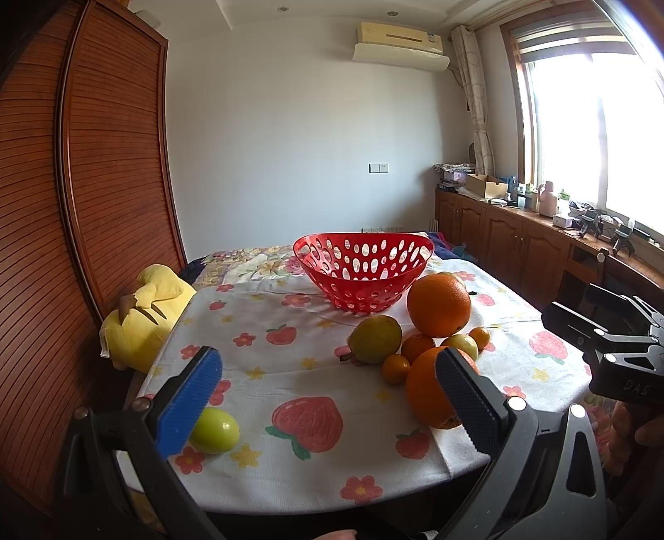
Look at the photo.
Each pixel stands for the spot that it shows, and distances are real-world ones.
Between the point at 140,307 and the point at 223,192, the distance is 1.75 metres.
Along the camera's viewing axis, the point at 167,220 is 1.10 metres out.
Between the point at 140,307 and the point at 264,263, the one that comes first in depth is the point at 140,307.
